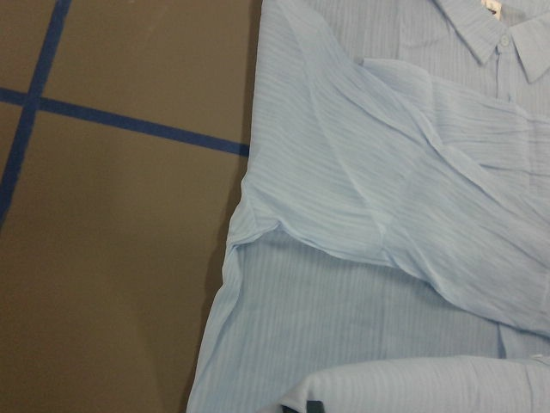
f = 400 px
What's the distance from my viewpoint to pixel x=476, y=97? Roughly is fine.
Approx. 16 in
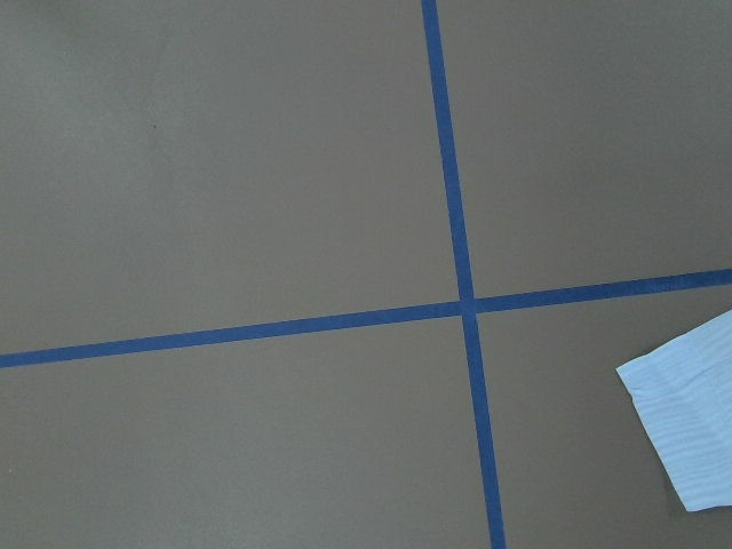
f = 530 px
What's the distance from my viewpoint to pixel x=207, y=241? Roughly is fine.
Approx. 15 in
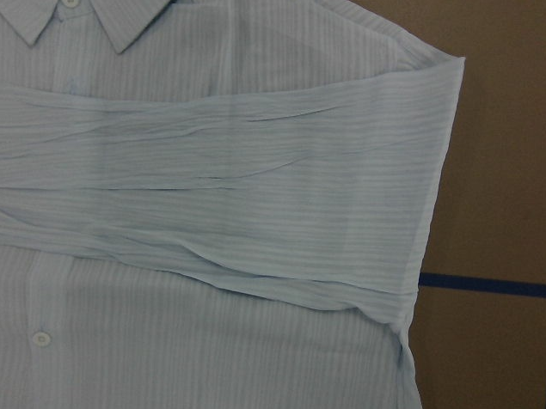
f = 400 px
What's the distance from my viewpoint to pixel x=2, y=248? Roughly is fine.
Approx. 11 in
